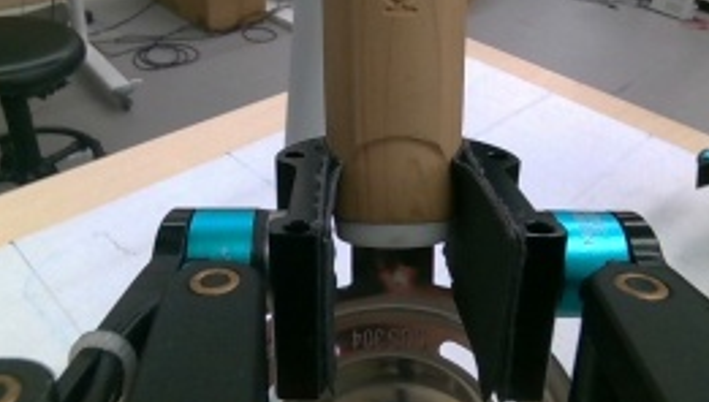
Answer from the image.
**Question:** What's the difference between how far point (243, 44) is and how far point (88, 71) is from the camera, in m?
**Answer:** 0.38 metres

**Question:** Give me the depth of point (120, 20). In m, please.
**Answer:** 2.33 metres

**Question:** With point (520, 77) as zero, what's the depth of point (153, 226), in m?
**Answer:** -0.34 metres

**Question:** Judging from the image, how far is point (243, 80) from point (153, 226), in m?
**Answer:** 1.65 metres

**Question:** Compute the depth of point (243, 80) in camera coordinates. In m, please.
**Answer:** 2.04 metres

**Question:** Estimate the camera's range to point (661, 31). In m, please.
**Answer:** 3.05 metres

